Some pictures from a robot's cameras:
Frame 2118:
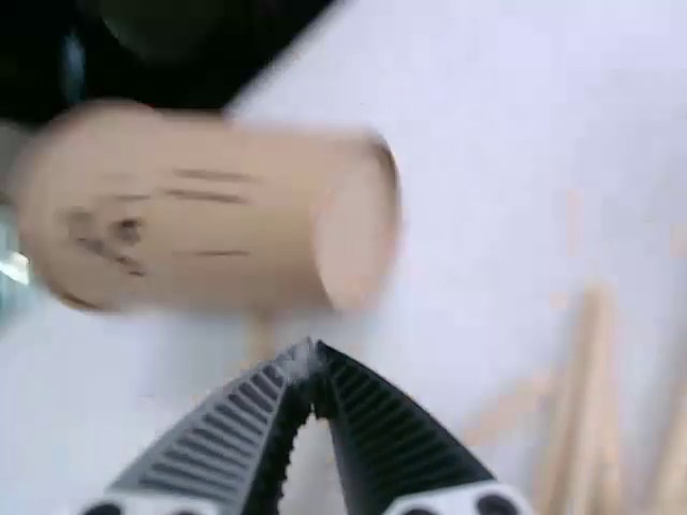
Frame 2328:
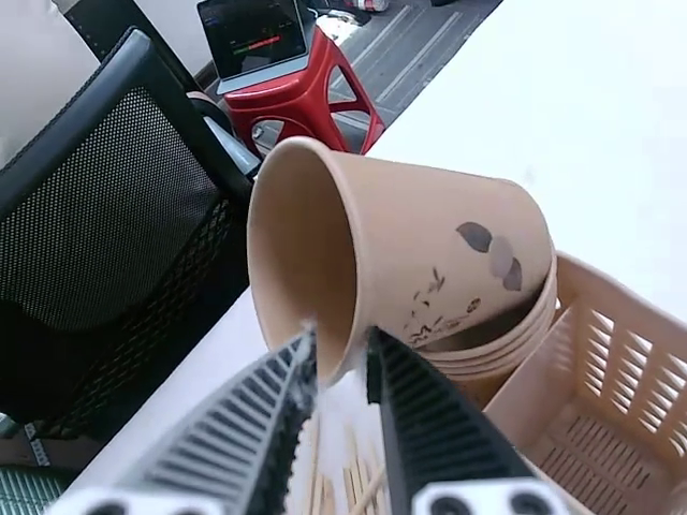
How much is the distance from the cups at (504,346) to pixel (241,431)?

12.2 cm

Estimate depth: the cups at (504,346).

18.2 cm

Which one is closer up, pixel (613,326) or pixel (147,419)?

pixel (613,326)

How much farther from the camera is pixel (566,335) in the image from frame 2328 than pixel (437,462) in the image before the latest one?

13.3 cm

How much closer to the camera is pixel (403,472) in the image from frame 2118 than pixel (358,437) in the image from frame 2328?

24.2 cm

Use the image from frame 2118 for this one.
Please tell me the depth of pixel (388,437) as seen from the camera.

9.8 cm

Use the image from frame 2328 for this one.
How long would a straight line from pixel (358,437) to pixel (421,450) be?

26.1 cm

